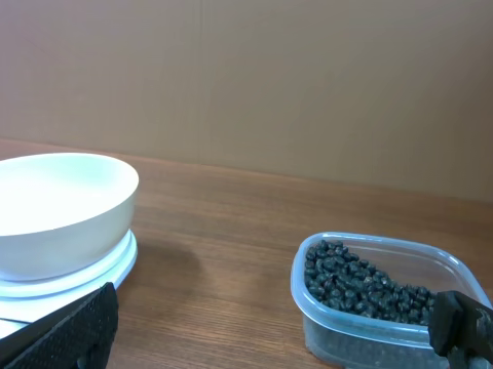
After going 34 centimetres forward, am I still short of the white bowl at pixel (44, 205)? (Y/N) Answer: N
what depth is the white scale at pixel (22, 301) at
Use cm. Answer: ~28.2 centimetres
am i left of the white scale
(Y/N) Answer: N
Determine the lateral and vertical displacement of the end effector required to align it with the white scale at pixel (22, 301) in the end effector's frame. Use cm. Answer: Left: 22.2 centimetres, down: 13.8 centimetres
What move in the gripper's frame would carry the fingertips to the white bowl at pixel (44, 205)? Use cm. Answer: Left: 26.4 centimetres, down: 10.3 centimetres, forward: 25.0 centimetres
